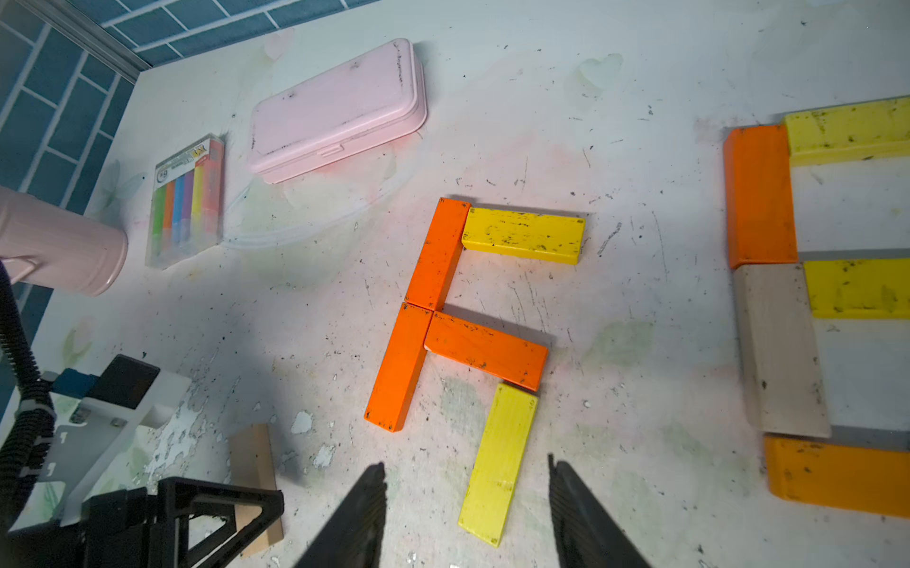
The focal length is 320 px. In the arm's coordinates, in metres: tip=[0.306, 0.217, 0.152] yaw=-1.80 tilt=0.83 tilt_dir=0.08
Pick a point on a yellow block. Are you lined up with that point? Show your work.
Yellow block: at (491, 488)
Where the gripper would land if lowered vertically: (523, 438)
Gap right in the picture ~ -0.023 m
Gap up in the picture ~ -0.029 m
Picture right, in the arm's axes = (cos(yaw), sin(yaw)) = (cos(-1.80), sin(-1.80)) = (-0.227, -0.974)
Picture up, in the arm's axes = (-sin(yaw), cos(yaw)) = (0.974, -0.227)
Move = gap right * picture right + gap up * picture up = -0.023 * (-0.227, -0.974) + (-0.029) * (0.974, -0.227) = (-0.023, 0.029) m
Goal = tip + move = (0.306, 0.217) + (-0.023, 0.029) = (0.283, 0.246) m
Length of the move = sqrt((-0.023)**2 + 0.029**2) = 0.037 m
Lined up (within 0.02 m)? 0.037 >= 0.02, so no
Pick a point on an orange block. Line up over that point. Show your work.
Orange block: at (494, 351)
Where the gripper would land if lowered vertically: (523, 438)
Gap right in the picture ~ -0.018 m
Gap up in the picture ~ 0.053 m
Picture right, in the arm's axes = (cos(yaw), sin(yaw)) = (cos(-1.80), sin(-1.80)) = (-0.227, -0.974)
Picture up, in the arm's axes = (-sin(yaw), cos(yaw)) = (0.974, -0.227)
Move = gap right * picture right + gap up * picture up = -0.018 * (-0.227, -0.974) + 0.053 * (0.974, -0.227) = (0.056, 0.006) m
Goal = tip + move = (0.306, 0.217) + (0.056, 0.006) = (0.362, 0.223) m
Length of the move = sqrt(0.056**2 + 0.006**2) = 0.056 m
Lined up to begin with (within 0.02 m)? 0.056 >= 0.02, so no
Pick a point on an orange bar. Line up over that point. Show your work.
Orange bar: at (403, 361)
Where the gripper would land if lowered vertically: (523, 438)
Gap right in the picture ~ -0.089 m
Gap up in the picture ~ 0.049 m
Picture right, in the arm's axes = (cos(yaw), sin(yaw)) = (cos(-1.80), sin(-1.80)) = (-0.227, -0.974)
Picture up, in the arm's axes = (-sin(yaw), cos(yaw)) = (0.974, -0.227)
Move = gap right * picture right + gap up * picture up = -0.089 * (-0.227, -0.974) + 0.049 * (0.974, -0.227) = (0.068, 0.076) m
Goal = tip + move = (0.306, 0.217) + (0.068, 0.076) = (0.374, 0.293) m
Length of the move = sqrt(0.068**2 + 0.076**2) = 0.102 m
Lined up to begin with (within 0.02 m)? 0.102 >= 0.02, so no
